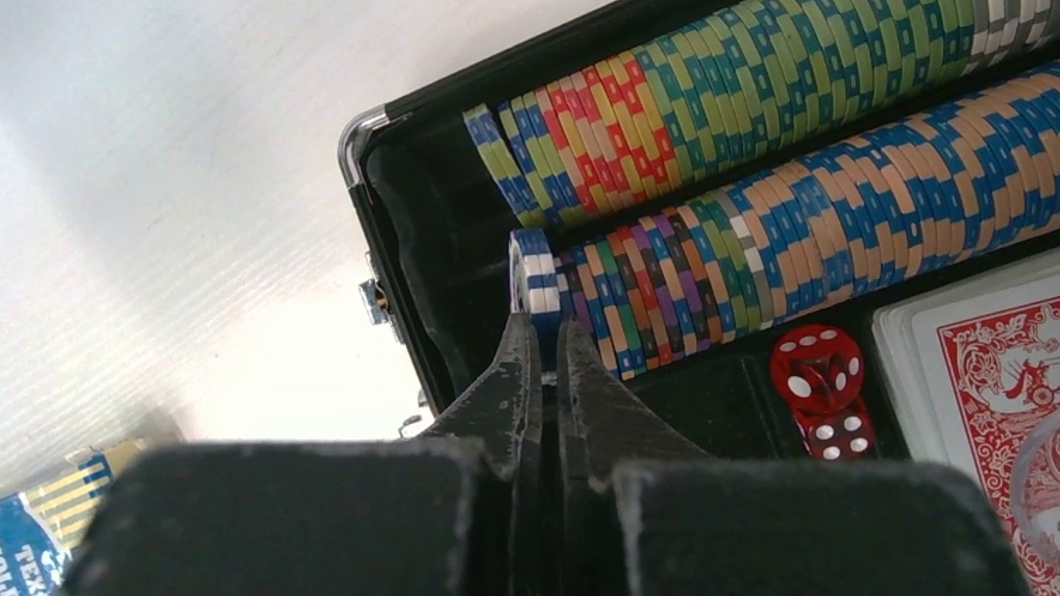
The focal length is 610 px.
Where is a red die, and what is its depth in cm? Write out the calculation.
Location: (816, 364)
Endpoints: (784, 398), (861, 388)
Span in pixels = √((861 - 784)² + (398 - 388)²) = 78 px
Real span ≈ 2.0 cm
Distance from the camera = focal length · real span / span in pixels = 610 · 2.0 / 78 = 15.6 cm
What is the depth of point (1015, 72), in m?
0.152
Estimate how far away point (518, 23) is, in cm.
19.8
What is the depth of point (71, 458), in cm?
20.9
